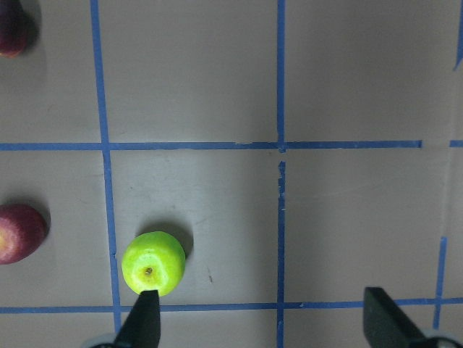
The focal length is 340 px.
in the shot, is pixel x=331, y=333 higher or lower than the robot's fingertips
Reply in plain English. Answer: Pixel x=331, y=333 is lower in the shot.
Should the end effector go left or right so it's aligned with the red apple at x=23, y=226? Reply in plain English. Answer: Left!
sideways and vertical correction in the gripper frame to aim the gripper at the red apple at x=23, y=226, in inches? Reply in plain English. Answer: Move 11.1 inches left and 1.5 inches down.
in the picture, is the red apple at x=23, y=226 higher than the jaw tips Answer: Yes.
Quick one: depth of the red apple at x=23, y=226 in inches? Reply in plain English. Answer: Looks like 16.8 inches.
